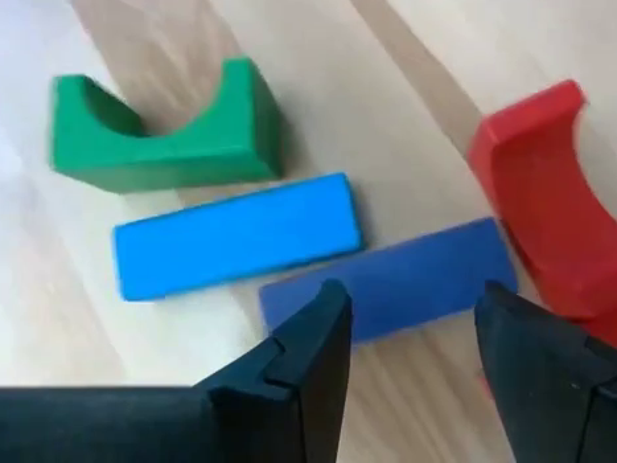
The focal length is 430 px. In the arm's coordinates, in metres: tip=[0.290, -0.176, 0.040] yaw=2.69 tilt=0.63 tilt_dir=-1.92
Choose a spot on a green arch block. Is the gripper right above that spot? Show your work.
Green arch block: pixel (171, 159)
Where the gripper would land: (412, 309)
Error right in the image ≈ -0.068 m
Error up in the image ≈ 0.042 m
Image right, in the arm's axes = (cos(yaw), sin(yaw)) = (cos(2.69), sin(2.69)) = (-0.900, 0.436)
Image up, in the arm's axes = (-sin(yaw), cos(yaw)) = (-0.436, -0.900)
Move = error right · image right + error up · image up = -0.068 · (-0.900, 0.436) + 0.042 · (-0.436, -0.900) = (0.043, -0.067) m
New position = tip + move = (0.290, -0.176) + (0.043, -0.067) = (0.333, -0.243) m
Length of the move = √(0.043² + (-0.067)²) = 0.080 m
Lined up (within 0.02 m)? 0.080 ≥ 0.02, so no
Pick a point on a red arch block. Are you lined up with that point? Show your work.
Red arch block: pixel (593, 237)
Where the gripper would land: (412, 309)
Error right in the image ≈ 0.053 m
Error up in the image ≈ 0.020 m
Image right, in the arm's axes = (cos(yaw), sin(yaw)) = (cos(2.69), sin(2.69)) = (-0.900, 0.436)
Image up, in the arm's axes = (-sin(yaw), cos(yaw)) = (-0.436, -0.900)
Move = error right · image right + error up · image up = 0.053 · (-0.900, 0.436) + 0.020 · (-0.436, -0.900) = (-0.056, 0.005) m
New position = tip + move = (0.290, -0.176) + (-0.056, 0.005) = (0.234, -0.171) m
Length of the move = √((-0.056)² + 0.005²) = 0.056 m
Lined up (within 0.02 m)? 0.056 ≥ 0.02, so no
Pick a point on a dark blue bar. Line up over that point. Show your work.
Dark blue bar: pixel (389, 287)
Where the gripper would land: (412, 309)
Error right in the image ≈ -0.008 m
Error up in the image ≈ 0.006 m
Image right, in the arm's axes = (cos(yaw), sin(yaw)) = (cos(2.69), sin(2.69)) = (-0.900, 0.436)
Image up, in the arm's axes = (-sin(yaw), cos(yaw)) = (-0.436, -0.900)
Move = error right · image right + error up · image up = -0.008 · (-0.900, 0.436) + 0.006 · (-0.436, -0.900) = (0.005, -0.009) m
New position = tip + move = (0.290, -0.176) + (0.005, -0.009) = (0.295, -0.185) m
Length of the move = √(0.005² + (-0.009)²) = 0.010 m
Lined up to begin with (within 0.02 m)? 0.010 < 0.02, so yes
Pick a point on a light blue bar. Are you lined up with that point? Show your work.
Light blue bar: pixel (235, 234)
Where the gripper would land: (412, 309)
Error right in the image ≈ -0.053 m
Error up in the image ≈ 0.023 m
Image right, in the arm's axes = (cos(yaw), sin(yaw)) = (cos(2.69), sin(2.69)) = (-0.900, 0.436)
Image up, in the arm's axes = (-sin(yaw), cos(yaw)) = (-0.436, -0.900)
Move = error right · image right + error up · image up = -0.053 · (-0.900, 0.436) + 0.023 · (-0.436, -0.900) = (0.038, -0.044) m
New position = tip + move = (0.290, -0.176) + (0.038, -0.044) = (0.328, -0.220) m
Length of the move = √(0.038² + (-0.044)²) = 0.058 m
Lined up (within 0.02 m)? 0.058 ≥ 0.02, so no
